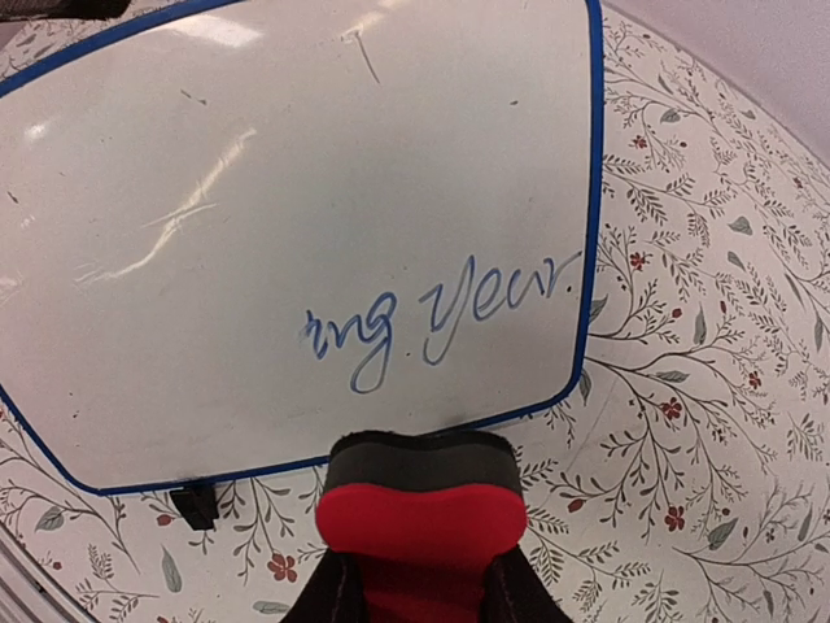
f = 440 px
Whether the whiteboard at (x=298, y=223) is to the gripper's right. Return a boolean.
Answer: False
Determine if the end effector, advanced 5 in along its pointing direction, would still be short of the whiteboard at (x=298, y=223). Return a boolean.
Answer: False
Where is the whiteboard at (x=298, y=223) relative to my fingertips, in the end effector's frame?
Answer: Left 1.7 in, up 2.0 in, forward 3.3 in
